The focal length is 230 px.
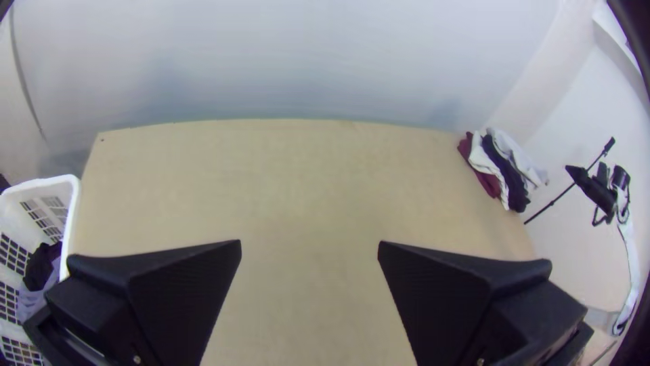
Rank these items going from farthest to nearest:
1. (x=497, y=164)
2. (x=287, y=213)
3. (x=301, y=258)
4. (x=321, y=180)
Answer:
(x=497, y=164)
(x=321, y=180)
(x=287, y=213)
(x=301, y=258)

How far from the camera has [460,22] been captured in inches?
17.89

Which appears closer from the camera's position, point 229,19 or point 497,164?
point 229,19

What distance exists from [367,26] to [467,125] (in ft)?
2.54

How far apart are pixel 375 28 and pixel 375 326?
0.64m

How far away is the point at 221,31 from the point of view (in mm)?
398

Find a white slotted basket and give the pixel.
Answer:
[72,196]

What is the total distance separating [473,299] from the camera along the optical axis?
4.5cm

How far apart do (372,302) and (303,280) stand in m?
0.11

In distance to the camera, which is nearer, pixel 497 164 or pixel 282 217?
pixel 282 217

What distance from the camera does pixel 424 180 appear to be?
20.24 inches

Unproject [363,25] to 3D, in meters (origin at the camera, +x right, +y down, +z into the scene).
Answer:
(0.133, -0.396, 0.460)

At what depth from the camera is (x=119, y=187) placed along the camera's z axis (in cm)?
31.1

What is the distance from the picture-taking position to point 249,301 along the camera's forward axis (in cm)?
28.0

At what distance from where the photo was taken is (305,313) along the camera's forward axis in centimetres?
28.9

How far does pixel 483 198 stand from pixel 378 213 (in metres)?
0.41

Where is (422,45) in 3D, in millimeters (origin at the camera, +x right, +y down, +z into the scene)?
(329, -412, 526)

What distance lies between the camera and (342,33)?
1.554 ft
